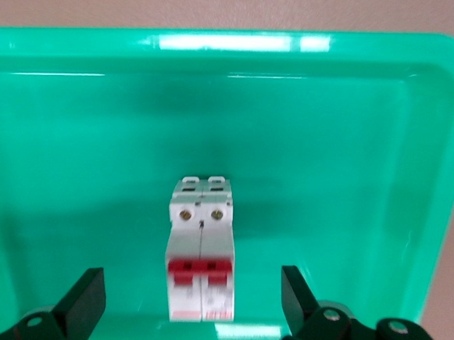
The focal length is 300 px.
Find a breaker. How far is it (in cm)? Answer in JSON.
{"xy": [201, 251], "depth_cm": 15.6}
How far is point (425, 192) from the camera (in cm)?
18.6
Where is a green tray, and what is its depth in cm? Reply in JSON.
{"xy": [398, 130], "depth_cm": 19.5}
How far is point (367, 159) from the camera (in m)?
0.204
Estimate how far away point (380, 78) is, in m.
0.185
